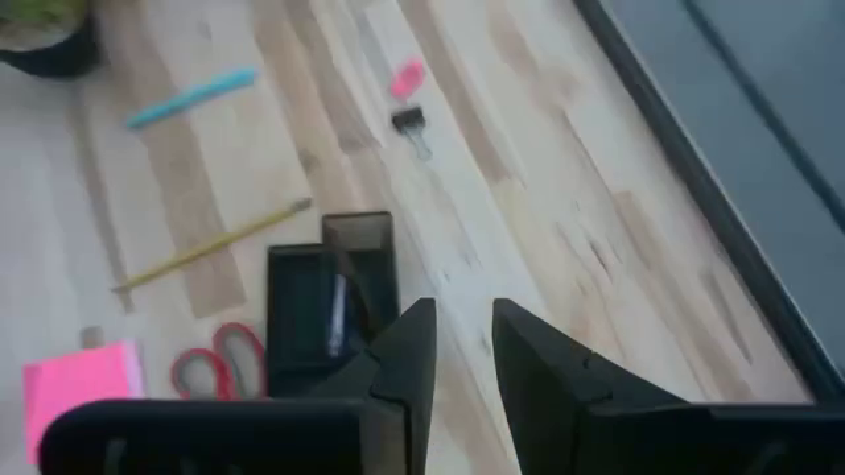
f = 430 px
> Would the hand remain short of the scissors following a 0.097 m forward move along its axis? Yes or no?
Yes
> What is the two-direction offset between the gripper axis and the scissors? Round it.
0.18 m to the left, then 0.15 m down
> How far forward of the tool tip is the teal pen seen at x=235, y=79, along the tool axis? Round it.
0.39 m
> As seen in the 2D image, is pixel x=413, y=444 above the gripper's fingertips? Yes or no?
No
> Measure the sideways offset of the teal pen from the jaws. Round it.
0.21 m to the left
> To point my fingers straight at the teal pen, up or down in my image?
Up
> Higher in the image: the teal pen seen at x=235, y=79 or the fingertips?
The teal pen seen at x=235, y=79
